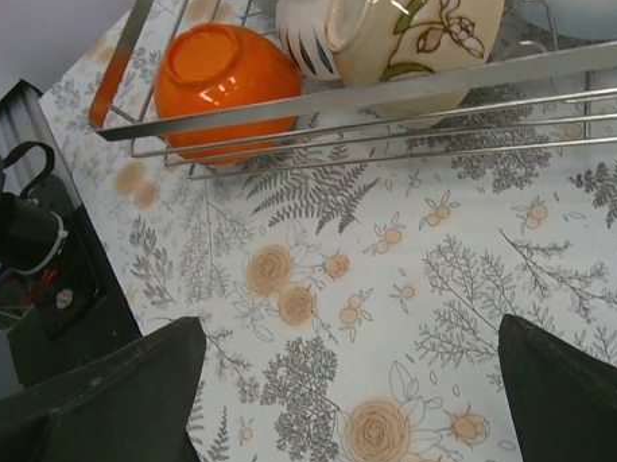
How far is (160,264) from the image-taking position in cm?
45.5

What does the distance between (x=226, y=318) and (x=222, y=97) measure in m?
0.157

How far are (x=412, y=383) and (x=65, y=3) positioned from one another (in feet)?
2.155

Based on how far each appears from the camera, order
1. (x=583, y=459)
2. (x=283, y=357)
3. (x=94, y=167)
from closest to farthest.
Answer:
(x=583, y=459)
(x=283, y=357)
(x=94, y=167)

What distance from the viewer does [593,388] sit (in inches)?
3.38

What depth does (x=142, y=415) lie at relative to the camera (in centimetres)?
10.8

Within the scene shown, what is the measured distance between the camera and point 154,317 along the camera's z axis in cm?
43.2

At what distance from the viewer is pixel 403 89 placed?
262 millimetres

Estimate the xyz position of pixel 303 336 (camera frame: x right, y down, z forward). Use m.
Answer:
(-0.003, 0.071, 0.354)

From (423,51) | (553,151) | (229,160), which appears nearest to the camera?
(423,51)

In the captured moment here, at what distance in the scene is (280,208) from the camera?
0.416 m

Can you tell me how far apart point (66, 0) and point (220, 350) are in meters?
0.546

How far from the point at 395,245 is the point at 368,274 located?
0.026 meters

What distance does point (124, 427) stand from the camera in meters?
0.100

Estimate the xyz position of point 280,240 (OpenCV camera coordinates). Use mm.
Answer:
(-20, 7, 401)

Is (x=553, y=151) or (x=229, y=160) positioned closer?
(x=553, y=151)

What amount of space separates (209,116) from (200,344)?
20.3cm

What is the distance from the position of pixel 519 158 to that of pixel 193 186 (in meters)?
0.278

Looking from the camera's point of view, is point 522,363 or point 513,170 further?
point 513,170

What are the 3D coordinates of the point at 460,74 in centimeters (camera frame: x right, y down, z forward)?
(7.1, -7.3, 24.5)

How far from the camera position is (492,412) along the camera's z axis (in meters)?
0.273

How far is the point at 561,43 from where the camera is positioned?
1.067 ft
